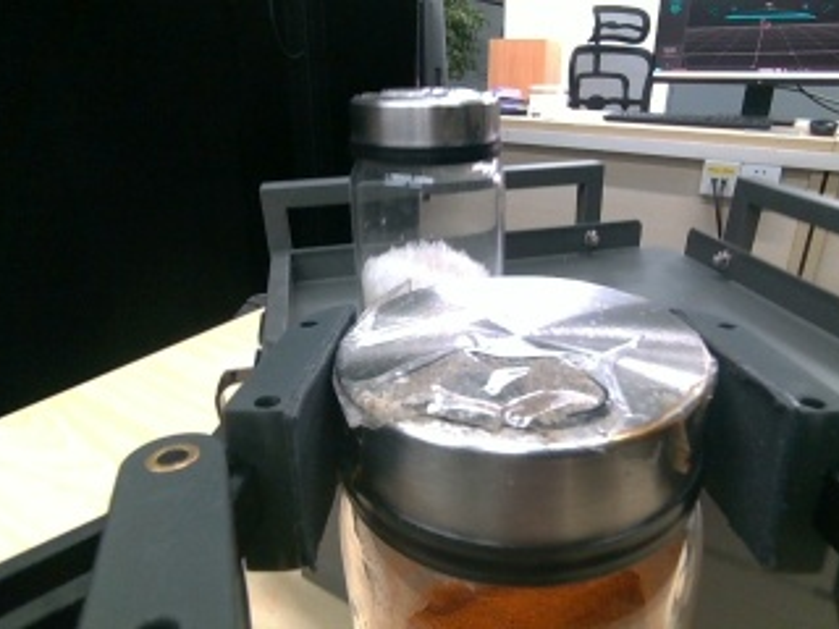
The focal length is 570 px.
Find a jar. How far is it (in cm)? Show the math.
Location: (525, 383)
Opposite edges: (350, 453), (698, 453)
Apparent span = 698 - 350 = 348 px
Physical span ≈ 4.7 cm
Distance from the camera = focal length × physical span / apparent span = 570 × 4.7 / 348 = 7.7 cm
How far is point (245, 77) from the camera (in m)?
1.509
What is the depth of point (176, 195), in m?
1.433
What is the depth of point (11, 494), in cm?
31.4
